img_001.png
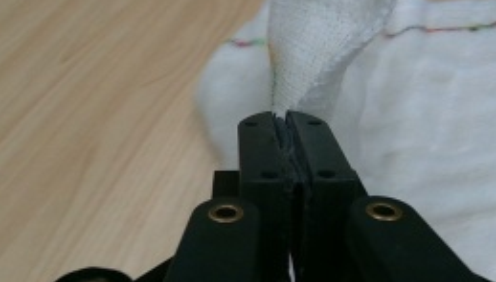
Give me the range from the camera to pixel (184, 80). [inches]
9.3 inches
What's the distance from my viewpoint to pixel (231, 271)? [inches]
2.5 inches
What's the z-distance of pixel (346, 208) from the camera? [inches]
3.4 inches
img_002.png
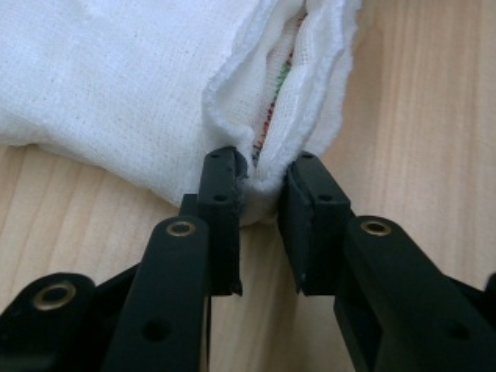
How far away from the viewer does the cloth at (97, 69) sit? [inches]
4.2 inches
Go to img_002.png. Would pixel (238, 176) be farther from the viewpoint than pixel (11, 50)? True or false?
false
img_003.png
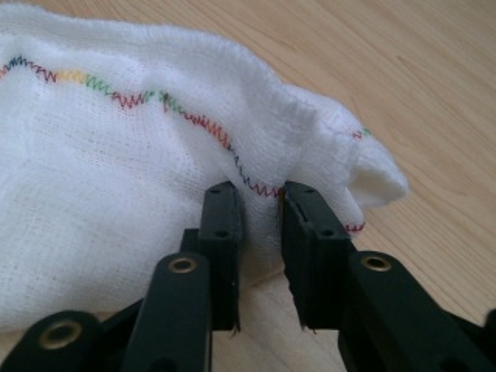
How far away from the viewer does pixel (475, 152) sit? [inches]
7.6 inches
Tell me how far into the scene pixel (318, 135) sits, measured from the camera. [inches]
3.7 inches
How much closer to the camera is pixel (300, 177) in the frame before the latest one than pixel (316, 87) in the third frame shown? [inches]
4.1 inches
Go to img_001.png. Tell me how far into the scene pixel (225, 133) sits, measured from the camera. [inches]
8.0 inches
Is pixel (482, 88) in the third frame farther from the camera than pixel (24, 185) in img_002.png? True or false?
true
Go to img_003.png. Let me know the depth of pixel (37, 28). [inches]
4.7 inches
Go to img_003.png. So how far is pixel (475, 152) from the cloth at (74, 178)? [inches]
8.0 inches
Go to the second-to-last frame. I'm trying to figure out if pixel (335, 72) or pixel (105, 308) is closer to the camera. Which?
pixel (105, 308)
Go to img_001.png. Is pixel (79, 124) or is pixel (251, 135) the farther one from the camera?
pixel (79, 124)
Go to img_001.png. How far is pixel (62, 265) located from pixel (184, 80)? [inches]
4.5 inches
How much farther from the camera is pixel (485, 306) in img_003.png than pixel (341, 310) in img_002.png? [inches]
2.7 inches
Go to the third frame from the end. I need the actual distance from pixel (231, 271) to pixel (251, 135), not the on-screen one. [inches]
2.1 inches
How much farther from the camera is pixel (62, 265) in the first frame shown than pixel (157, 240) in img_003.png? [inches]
3.8 inches
